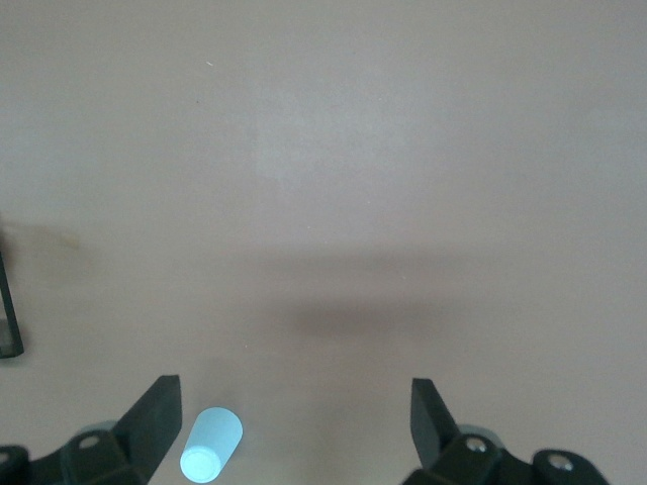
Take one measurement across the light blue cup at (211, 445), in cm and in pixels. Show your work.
Real span: about 6.3 cm
Edges: (190, 435), (230, 455)
Span in pixels = sqrt((230 - 190)^2 + (455 - 435)^2) = 45 px
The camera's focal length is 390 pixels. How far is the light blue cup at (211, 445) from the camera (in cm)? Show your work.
Depth = focal length * real span / span in pixels = 390 * 6.3 / 45 = 54.6 cm
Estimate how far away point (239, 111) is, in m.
0.536
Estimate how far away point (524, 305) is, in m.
0.562
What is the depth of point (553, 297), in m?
0.559
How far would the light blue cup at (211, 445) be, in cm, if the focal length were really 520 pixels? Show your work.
Depth = focal length * real span / span in pixels = 520 * 6.3 / 45 = 72.8 cm
